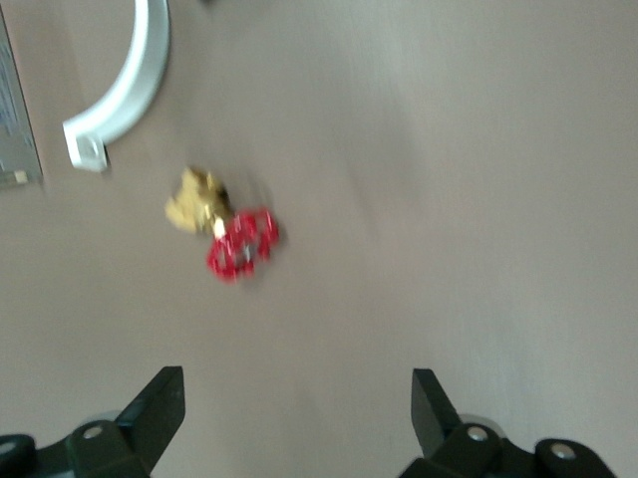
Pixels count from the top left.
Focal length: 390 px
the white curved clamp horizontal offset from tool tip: 120 mm to the left
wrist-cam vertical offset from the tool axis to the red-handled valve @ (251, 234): 61 mm up
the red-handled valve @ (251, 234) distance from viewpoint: 229 mm
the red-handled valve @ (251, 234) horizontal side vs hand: Left
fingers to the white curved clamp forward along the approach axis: 100 mm
